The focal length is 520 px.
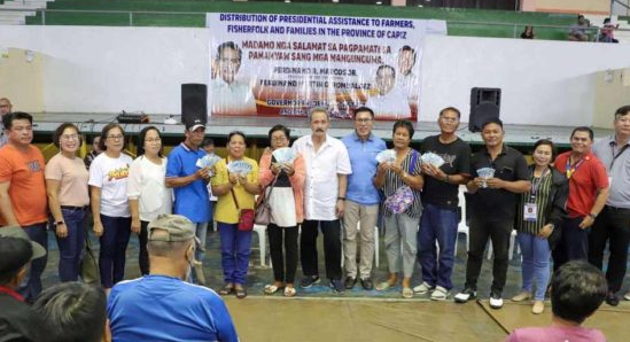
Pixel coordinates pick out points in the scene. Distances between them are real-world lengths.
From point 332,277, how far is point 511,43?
300 inches

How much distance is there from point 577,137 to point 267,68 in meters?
5.82

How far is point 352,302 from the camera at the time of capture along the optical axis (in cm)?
426

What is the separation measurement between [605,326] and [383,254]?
94.1 inches

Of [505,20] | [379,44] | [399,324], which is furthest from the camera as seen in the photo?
[505,20]

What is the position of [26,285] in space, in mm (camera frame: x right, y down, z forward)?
(-2163, 858, 3890)

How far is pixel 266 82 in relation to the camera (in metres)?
9.01

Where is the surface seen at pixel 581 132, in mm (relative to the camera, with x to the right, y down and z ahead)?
(2132, -308, 4139)

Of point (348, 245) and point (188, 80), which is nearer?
point (348, 245)

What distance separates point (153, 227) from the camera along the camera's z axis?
2.14 m

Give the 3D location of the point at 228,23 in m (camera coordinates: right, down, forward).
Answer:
(-1.44, -2.48, 8.70)

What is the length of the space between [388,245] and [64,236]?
2.64 metres

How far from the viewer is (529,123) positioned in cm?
1047

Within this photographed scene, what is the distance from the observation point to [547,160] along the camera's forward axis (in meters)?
4.10

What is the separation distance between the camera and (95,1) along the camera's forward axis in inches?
561

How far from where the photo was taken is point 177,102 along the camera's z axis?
10.2 meters

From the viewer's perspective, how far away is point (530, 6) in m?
15.7

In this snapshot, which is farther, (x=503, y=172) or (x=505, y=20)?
(x=505, y=20)

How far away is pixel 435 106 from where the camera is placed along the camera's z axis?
10256 millimetres

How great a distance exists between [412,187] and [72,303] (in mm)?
3284

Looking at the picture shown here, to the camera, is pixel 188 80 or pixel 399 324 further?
pixel 188 80

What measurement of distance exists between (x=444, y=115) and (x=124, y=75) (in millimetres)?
7634

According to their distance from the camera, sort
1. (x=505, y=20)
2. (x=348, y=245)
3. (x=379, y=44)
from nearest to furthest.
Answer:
1. (x=348, y=245)
2. (x=379, y=44)
3. (x=505, y=20)
